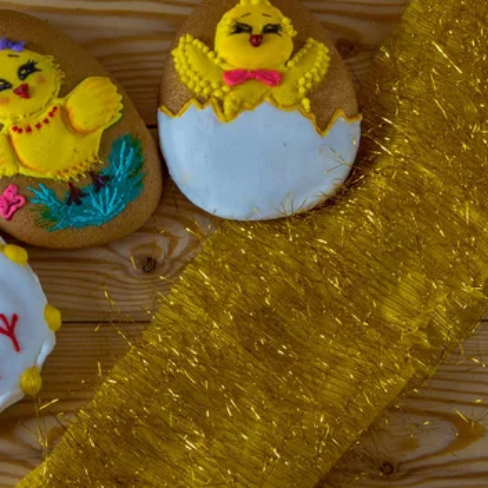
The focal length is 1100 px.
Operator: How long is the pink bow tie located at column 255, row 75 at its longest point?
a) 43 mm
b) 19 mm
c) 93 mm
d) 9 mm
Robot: b) 19 mm
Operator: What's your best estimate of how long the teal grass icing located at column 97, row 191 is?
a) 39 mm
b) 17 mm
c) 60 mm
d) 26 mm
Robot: a) 39 mm
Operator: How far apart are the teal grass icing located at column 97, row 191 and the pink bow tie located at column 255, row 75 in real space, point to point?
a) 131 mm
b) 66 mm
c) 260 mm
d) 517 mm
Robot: b) 66 mm
